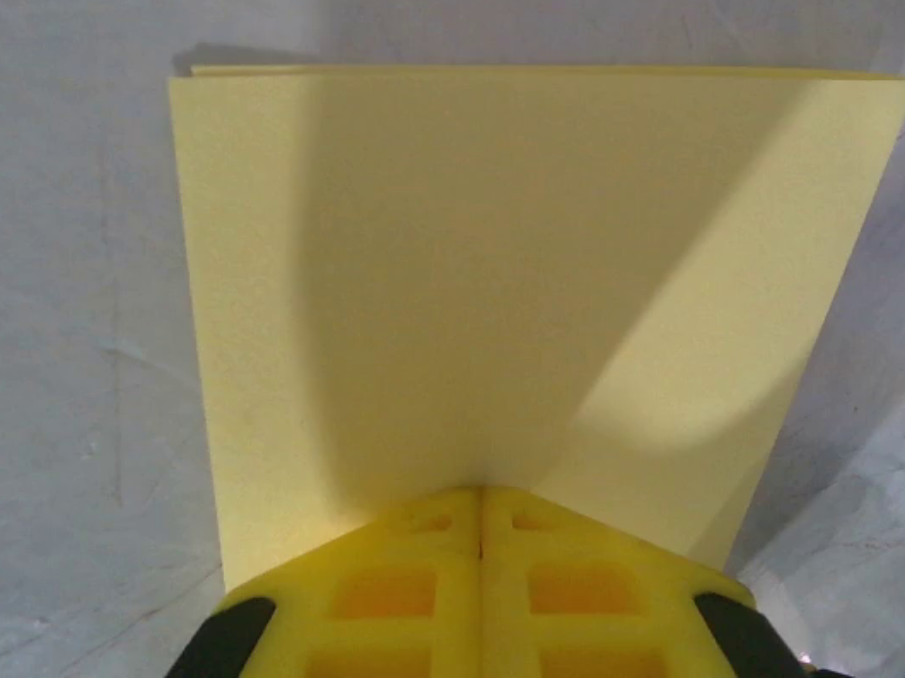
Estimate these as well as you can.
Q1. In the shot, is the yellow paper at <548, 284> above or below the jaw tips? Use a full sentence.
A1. The yellow paper at <548, 284> appears above the jaw tips in the shot.

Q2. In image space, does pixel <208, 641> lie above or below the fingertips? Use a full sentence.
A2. In the picture, pixel <208, 641> is below the fingertips.

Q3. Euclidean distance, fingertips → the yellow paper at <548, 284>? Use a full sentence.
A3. The yellow paper at <548, 284> lies roughly 0.037 metres from the fingertips.

